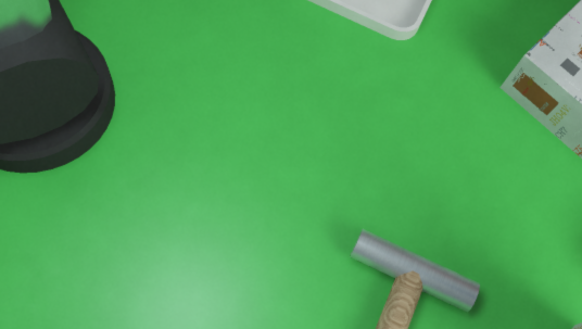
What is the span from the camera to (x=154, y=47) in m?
0.65

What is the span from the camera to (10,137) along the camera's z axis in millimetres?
534

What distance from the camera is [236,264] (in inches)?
22.55

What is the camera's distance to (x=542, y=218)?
0.61 meters

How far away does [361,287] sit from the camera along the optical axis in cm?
57.3

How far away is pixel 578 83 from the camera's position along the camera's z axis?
0.59 metres

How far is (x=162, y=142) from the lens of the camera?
0.61 metres

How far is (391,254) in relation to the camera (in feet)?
1.83

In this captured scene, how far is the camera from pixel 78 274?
1.839 ft
